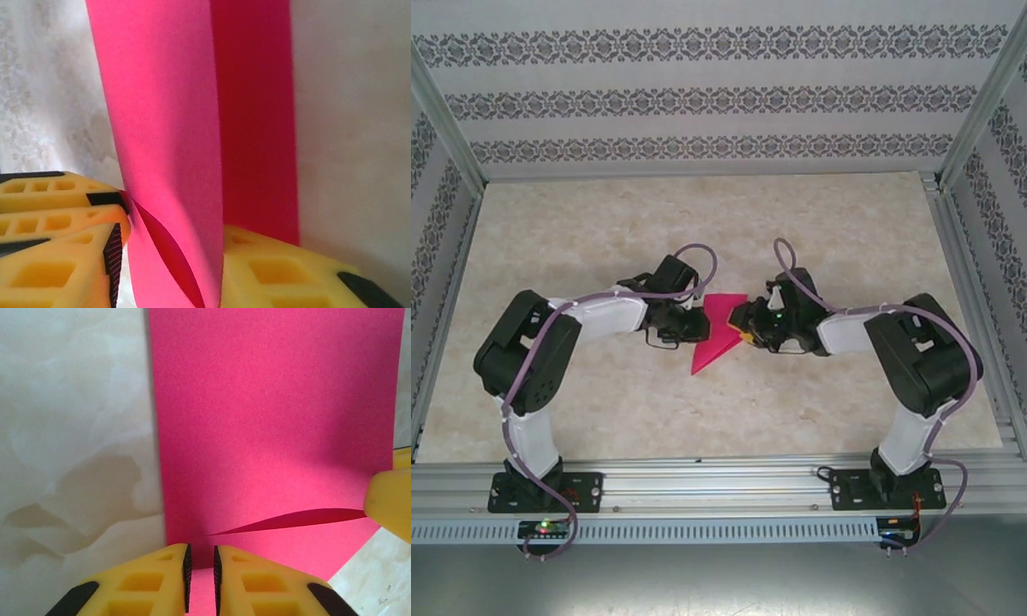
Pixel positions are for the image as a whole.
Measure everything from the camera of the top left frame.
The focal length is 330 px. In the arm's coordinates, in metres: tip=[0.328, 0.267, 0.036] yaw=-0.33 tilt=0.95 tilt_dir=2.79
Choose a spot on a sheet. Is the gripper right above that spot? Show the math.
Sheet: at (152, 77)
Going straight down, the gripper lands at: (190, 222)
Gap right in the image ≈ -0.026 m
Gap up in the image ≈ 0.039 m
Image right, in the arm's axes = (cos(yaw), sin(yaw)) = (cos(-0.33), sin(-0.33)) = (0.946, -0.324)
Image up, in the arm's axes = (-sin(yaw), cos(yaw)) = (0.324, 0.946)
Move = gap right * image right + gap up * image up = -0.026 * (0.946, -0.324) + 0.039 * (0.324, 0.946) = (-0.012, 0.045) m
Target = tip + move = (0.328, 0.267) + (-0.012, 0.045) = (0.316, 0.312) m
Distance to move = sqrt((-0.012)^2 + 0.045^2) = 0.047 m
Lined up (within 0.02 m)? 0.047 >= 0.02, so no
